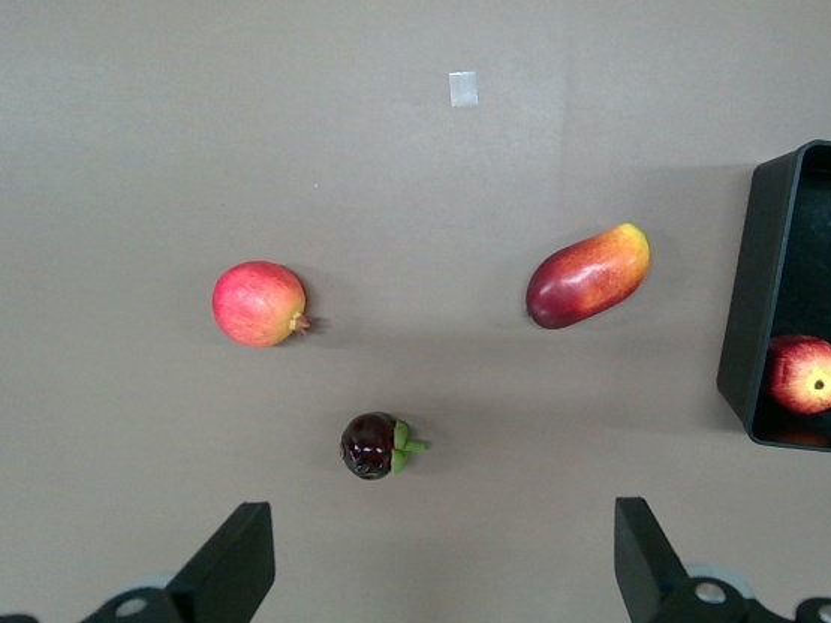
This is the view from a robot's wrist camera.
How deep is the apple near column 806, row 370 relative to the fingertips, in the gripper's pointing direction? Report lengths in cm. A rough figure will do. Something like 33cm.
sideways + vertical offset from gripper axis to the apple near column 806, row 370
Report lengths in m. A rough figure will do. It's 0.28m to the right and 0.03m down in the gripper's frame.
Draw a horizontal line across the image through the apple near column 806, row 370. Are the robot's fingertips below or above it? In the image, the robot's fingertips are below the apple near column 806, row 370.
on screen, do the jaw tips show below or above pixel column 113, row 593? The jaw tips appear above pixel column 113, row 593 in the image.
